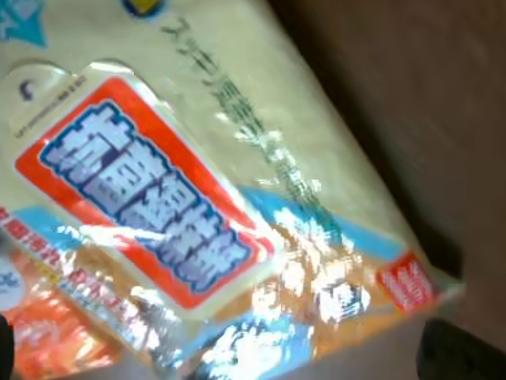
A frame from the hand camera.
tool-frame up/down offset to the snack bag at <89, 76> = 5 centimeters up
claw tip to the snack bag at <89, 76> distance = 8 centimeters
